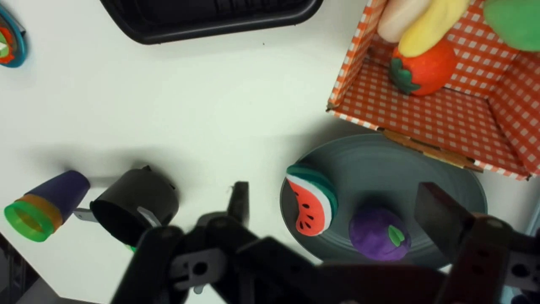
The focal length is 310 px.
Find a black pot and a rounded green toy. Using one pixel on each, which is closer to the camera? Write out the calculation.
Black pot: pixel (152, 190), depth ≈ 48.2 cm
Rounded green toy: pixel (517, 23), depth ≈ 22.1 cm
Comparison: 22.1 < 48.2
Closer: rounded green toy
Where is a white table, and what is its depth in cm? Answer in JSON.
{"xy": [202, 106], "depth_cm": 41.5}
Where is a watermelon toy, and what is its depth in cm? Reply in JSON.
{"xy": [311, 207], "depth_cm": 38.2}
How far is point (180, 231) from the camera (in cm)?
11.1
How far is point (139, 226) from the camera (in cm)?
47.5
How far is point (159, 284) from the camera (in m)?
0.086
